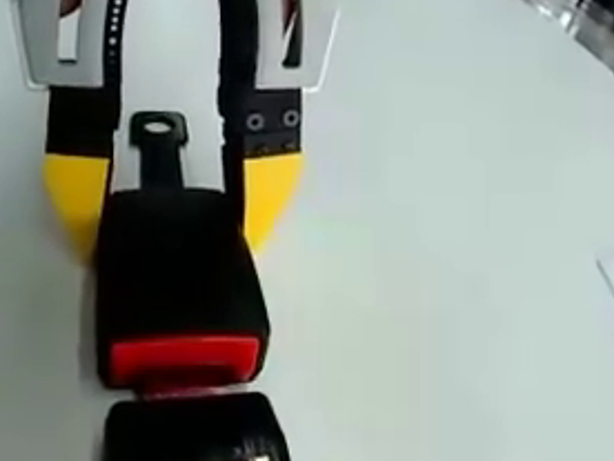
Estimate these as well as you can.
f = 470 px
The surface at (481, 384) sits 184 mm from the camera.
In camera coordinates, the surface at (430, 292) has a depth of 210 mm.
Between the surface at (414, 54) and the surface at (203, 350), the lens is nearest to the surface at (203, 350).
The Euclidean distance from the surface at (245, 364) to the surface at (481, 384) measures 107 mm.
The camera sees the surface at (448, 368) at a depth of 184 mm.
